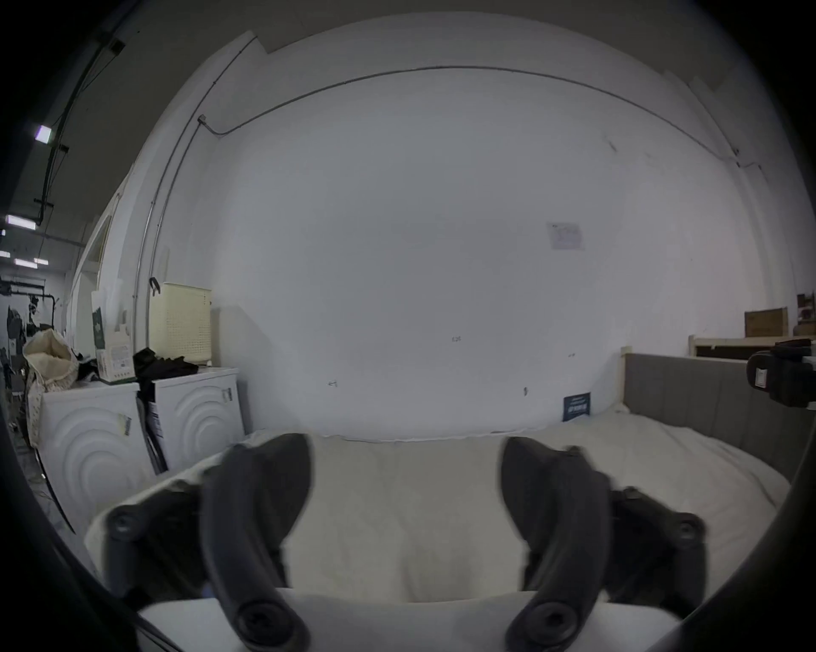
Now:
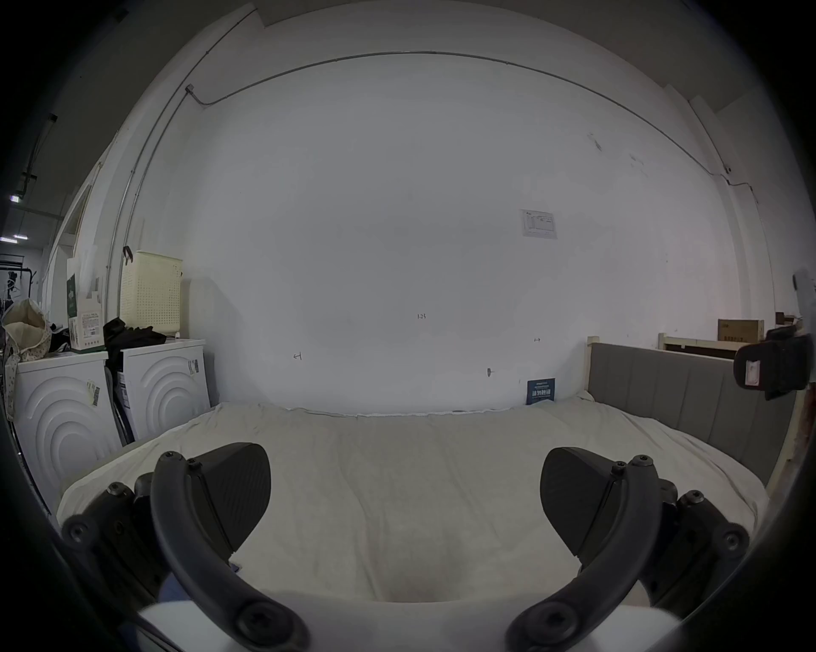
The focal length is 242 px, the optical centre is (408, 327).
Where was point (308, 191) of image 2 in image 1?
[333, 218]
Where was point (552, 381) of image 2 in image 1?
[588, 395]
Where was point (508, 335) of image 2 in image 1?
[543, 352]
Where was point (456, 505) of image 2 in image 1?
[500, 529]
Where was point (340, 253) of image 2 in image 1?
[370, 279]
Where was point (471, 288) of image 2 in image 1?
[503, 308]
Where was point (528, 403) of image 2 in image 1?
[565, 419]
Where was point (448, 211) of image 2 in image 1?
[474, 230]
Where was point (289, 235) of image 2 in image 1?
[318, 263]
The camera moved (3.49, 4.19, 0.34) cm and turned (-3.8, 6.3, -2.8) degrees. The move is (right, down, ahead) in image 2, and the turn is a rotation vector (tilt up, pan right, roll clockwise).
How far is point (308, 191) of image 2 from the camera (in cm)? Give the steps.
Same point in image 1: (333, 218)
Lens distortion: too large to triangulate
Estimated depth: about 115.5 cm
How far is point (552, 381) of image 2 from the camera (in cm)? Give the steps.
Same point in image 1: (588, 395)
Lens distortion: too large to triangulate
Estimated depth: about 116.0 cm
